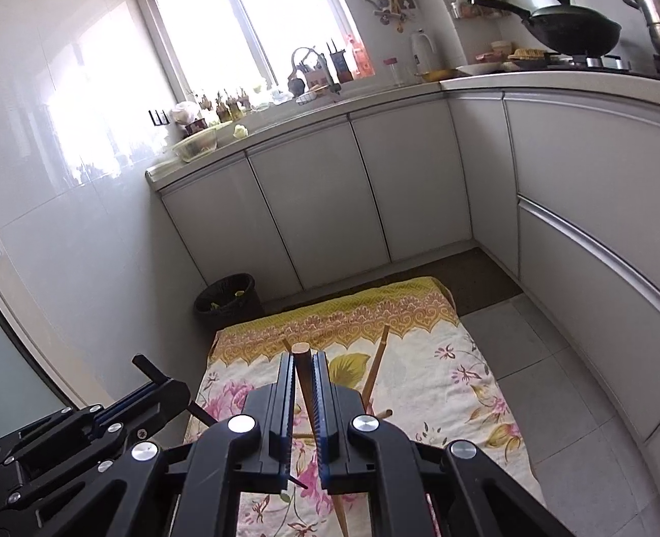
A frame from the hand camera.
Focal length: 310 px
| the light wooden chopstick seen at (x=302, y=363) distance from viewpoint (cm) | 11.6 |
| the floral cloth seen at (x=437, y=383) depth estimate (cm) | 51.8 |
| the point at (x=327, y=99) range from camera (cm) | 139.2 |
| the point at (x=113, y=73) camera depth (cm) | 90.1 |
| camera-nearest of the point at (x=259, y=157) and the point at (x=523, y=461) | point at (x=523, y=461) |
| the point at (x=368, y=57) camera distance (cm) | 139.3 |
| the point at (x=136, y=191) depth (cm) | 97.0 |
